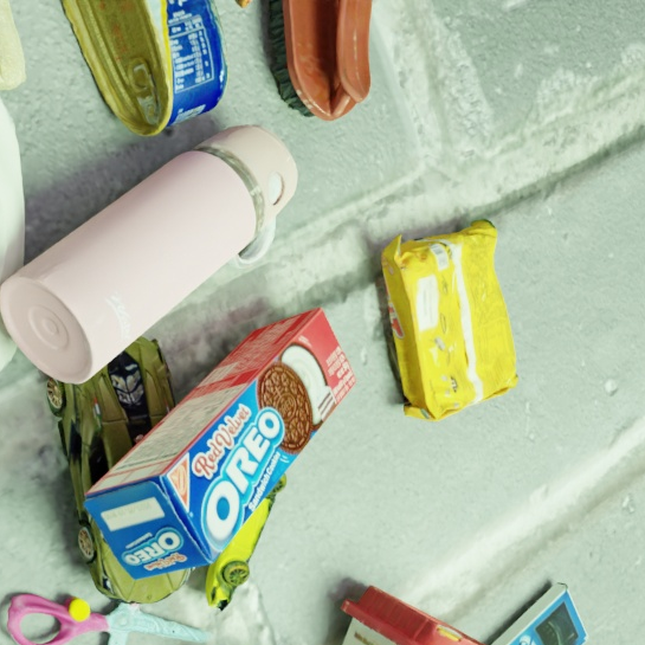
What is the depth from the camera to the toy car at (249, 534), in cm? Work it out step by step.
Opposite edges: (285, 483), (205, 587)
Physical size across the view ~ 8.0 cm
Size in the image = sqrt((285 - 205)**2 + (587 - 483)**2) = 131 px
Focal length ~ 1090 px
Depth = focal length * physical size / size in the image = 1090 * 8.0 / 131 = 66.6 cm
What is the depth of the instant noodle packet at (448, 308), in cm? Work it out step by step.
Opposite edges: (433, 236), (459, 412)
Physical size across the view ~ 12.3 cm
Size in the image = sqrt((459 - 433)**2 + (412 - 236)**2) = 178 px
Depth = focal length * physical size / size in the image = 1090 * 12.3 / 178 = 75.3 cm
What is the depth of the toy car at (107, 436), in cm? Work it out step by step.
Opposite edges: (110, 361), (161, 599)
Physical size across the view ~ 13.8 cm
Size in the image = sqrt((161 - 110)**2 + (599 - 361)**2) = 243 px
Depth = focal length * physical size / size in the image = 1090 * 13.8 / 243 = 61.9 cm
